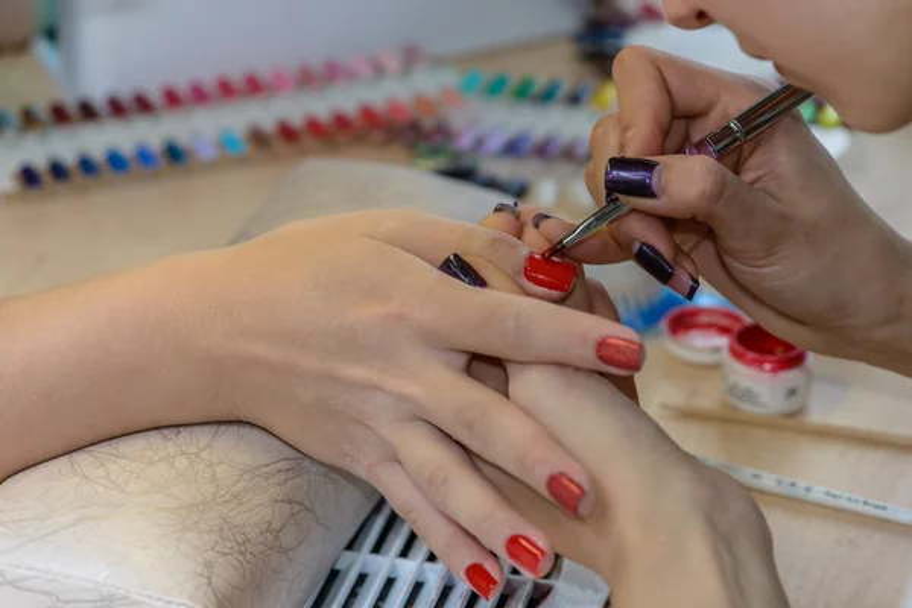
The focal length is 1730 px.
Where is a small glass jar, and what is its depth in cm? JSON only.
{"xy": [765, 373], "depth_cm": 70.8}
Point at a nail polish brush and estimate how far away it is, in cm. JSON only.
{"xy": [706, 149], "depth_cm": 63.6}
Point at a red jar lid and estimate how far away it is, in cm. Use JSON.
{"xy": [701, 332], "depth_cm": 77.2}
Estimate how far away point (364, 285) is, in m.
0.60
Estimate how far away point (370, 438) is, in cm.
60.3
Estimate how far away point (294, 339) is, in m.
0.61
